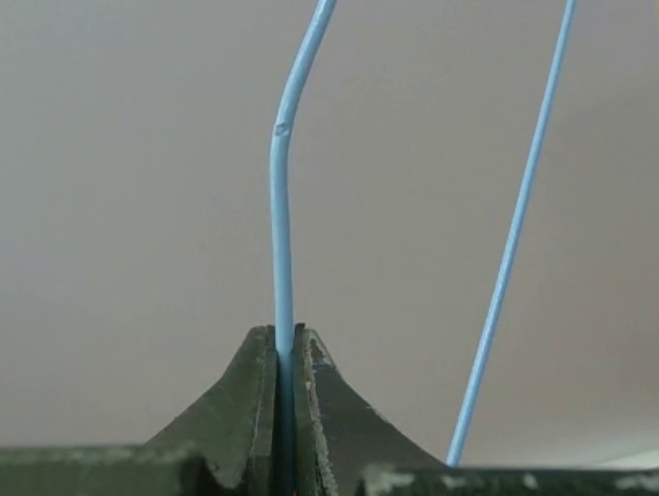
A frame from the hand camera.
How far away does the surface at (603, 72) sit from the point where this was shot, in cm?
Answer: Somewhere near 49.7 cm.
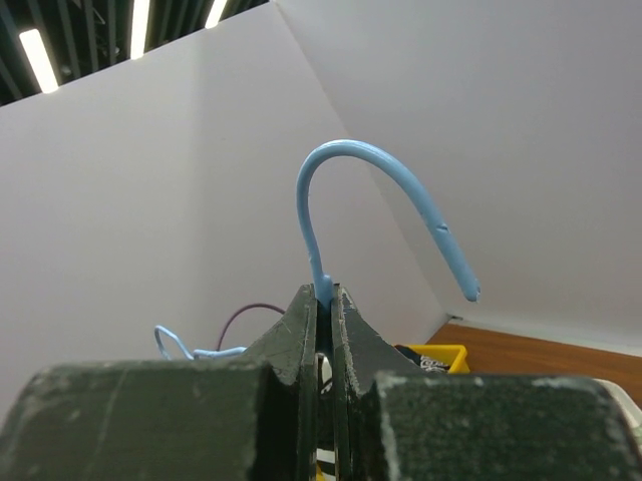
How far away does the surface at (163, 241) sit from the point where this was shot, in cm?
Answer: Somewhere near 78.4 cm.
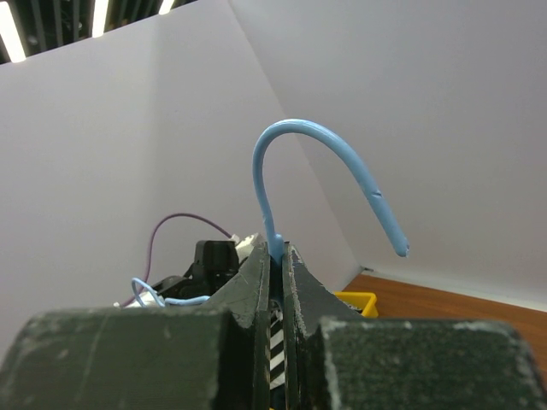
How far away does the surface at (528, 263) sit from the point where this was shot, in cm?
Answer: Somewhere near 67.6 cm.
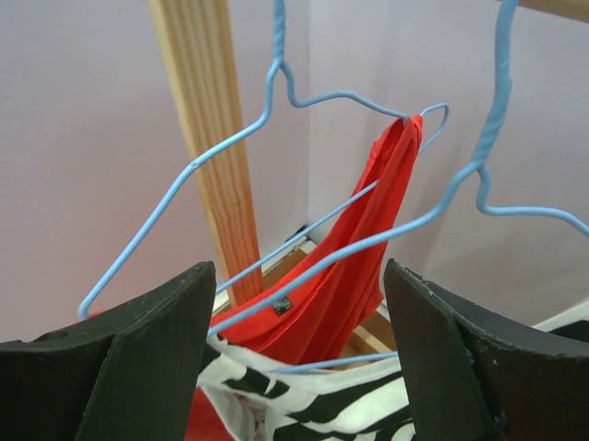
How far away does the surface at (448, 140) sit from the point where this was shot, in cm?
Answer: Somewhere near 42.1 cm.
